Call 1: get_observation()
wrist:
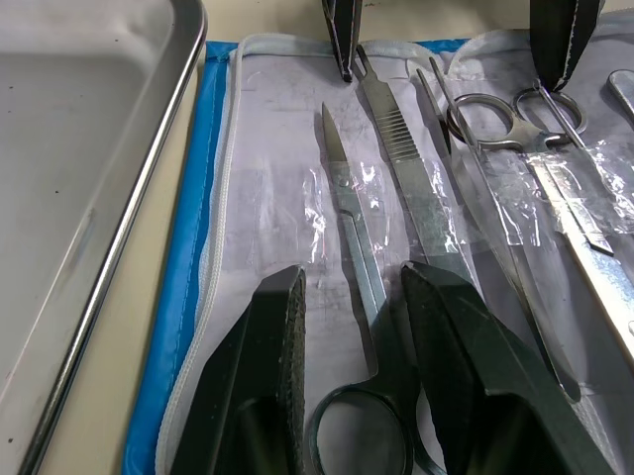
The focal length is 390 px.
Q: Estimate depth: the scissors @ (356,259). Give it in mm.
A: 108 millimeters
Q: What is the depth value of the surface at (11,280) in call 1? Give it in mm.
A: 113 millimeters
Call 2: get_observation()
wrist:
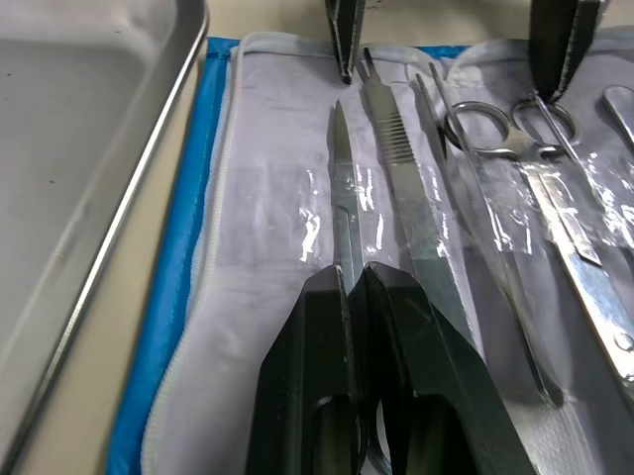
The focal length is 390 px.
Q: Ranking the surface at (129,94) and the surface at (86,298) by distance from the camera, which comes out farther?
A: The surface at (129,94)
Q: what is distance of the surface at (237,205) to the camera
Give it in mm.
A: 118 millimeters
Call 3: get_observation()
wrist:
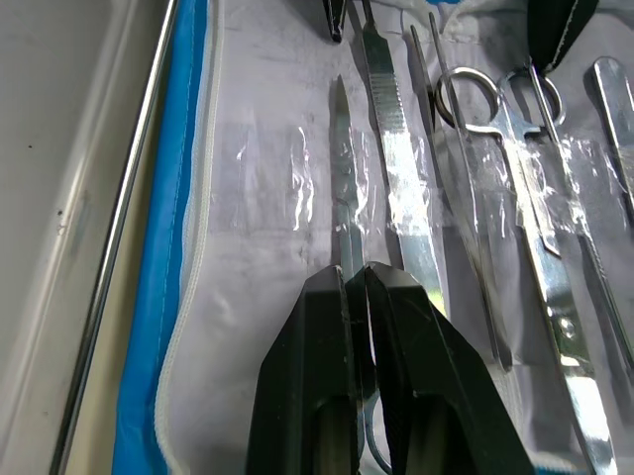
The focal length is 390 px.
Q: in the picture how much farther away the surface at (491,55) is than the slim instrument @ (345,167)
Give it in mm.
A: 21 millimeters
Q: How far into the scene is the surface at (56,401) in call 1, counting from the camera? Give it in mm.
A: 94 millimeters
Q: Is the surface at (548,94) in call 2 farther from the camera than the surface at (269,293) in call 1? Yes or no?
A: Yes
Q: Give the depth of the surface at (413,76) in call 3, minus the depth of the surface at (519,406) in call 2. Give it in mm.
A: 49 millimeters
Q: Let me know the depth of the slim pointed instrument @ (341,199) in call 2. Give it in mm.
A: 119 millimeters
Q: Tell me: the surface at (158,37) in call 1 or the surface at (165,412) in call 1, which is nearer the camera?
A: The surface at (165,412) in call 1
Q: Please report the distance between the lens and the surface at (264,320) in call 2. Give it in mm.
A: 100 millimeters
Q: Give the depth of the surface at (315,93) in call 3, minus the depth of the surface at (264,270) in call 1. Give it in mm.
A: 24 millimeters
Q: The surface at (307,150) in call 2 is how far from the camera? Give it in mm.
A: 130 millimeters
